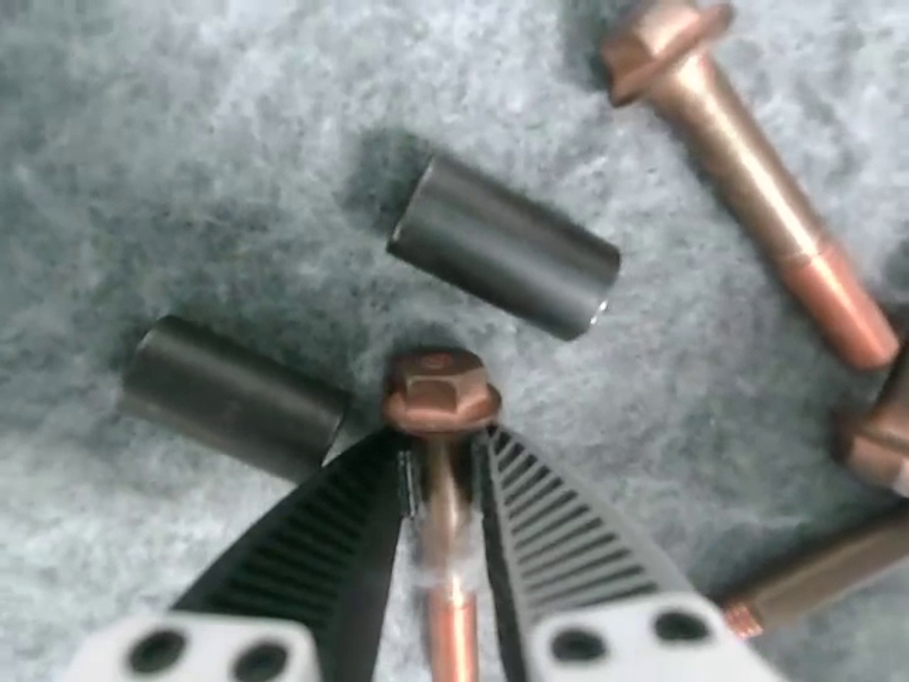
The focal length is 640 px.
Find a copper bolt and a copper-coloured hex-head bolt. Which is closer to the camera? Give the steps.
Copper bolt: at (825, 574), depth: about 12.3 cm
Copper-coloured hex-head bolt: at (658, 60), depth: about 9.5 cm
Depths: 9.5 < 12.3
Closer: copper-coloured hex-head bolt
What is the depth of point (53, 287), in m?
0.109
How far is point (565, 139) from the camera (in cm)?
10.4
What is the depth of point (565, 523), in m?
0.097
